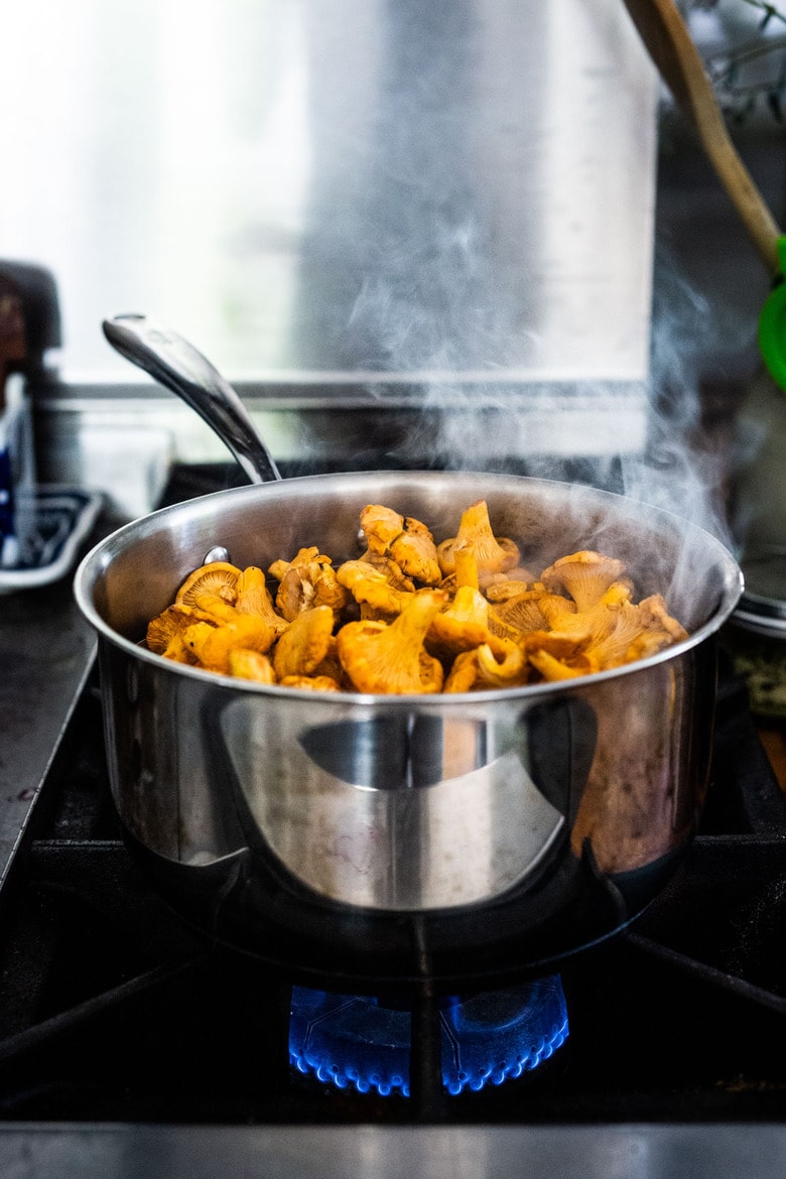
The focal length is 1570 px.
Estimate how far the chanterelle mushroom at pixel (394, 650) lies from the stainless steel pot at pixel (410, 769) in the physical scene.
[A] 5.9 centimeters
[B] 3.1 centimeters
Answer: [A] 5.9 centimeters
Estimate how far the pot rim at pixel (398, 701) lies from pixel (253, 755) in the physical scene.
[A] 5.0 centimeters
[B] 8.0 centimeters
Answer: [A] 5.0 centimeters
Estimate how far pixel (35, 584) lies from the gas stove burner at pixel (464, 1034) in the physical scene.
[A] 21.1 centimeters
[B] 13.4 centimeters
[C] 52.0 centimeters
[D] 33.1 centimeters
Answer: [D] 33.1 centimeters
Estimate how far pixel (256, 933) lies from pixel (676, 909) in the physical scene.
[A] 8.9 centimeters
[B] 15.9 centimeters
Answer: [B] 15.9 centimeters
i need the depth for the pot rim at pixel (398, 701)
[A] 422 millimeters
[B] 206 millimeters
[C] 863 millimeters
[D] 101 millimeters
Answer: [A] 422 millimeters
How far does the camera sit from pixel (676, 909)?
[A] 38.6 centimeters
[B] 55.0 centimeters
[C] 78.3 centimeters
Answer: [B] 55.0 centimeters
